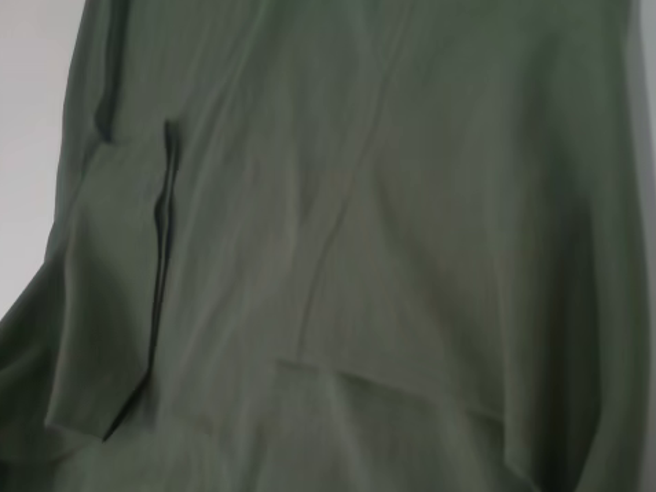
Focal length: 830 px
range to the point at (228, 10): 46.4 cm
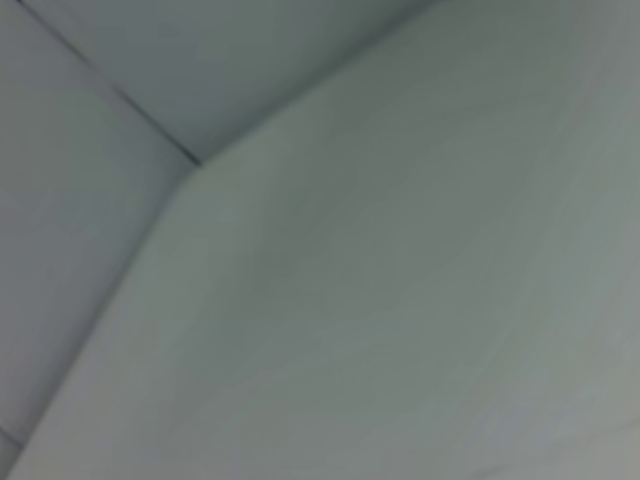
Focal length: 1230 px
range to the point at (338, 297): 78.3 cm
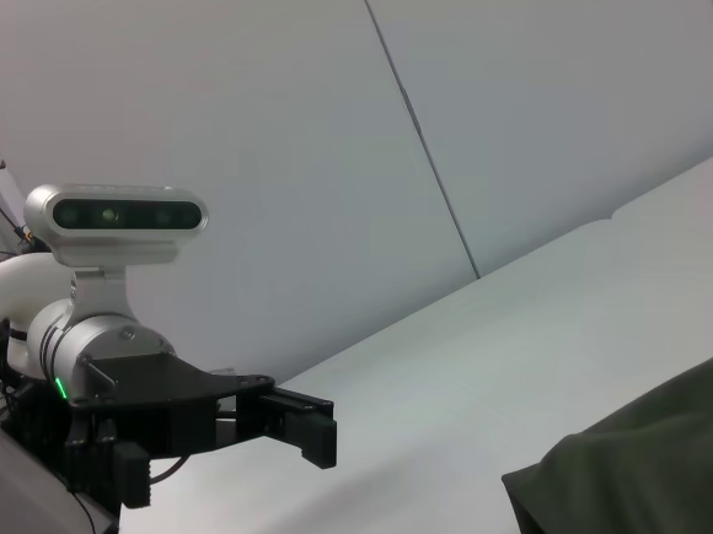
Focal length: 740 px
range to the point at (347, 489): 55.0 cm
